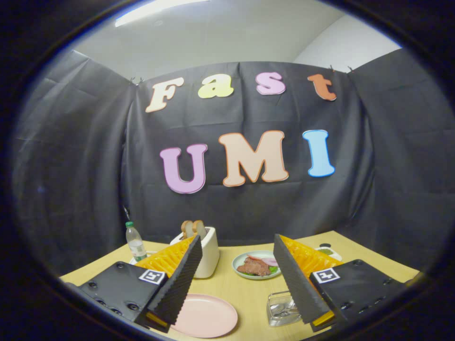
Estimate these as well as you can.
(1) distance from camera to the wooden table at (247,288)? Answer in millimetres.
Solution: The camera is 338 millimetres from the wooden table at (247,288).
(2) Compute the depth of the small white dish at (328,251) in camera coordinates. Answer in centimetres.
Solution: Roughly 44.1 centimetres from the viewpoint.
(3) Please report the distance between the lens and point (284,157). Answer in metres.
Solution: Close to 0.795 metres.
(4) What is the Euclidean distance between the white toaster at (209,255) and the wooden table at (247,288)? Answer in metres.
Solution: 0.187 metres
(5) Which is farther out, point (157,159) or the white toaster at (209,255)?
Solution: Point (157,159) is further away.
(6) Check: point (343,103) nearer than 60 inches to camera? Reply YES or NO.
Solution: YES
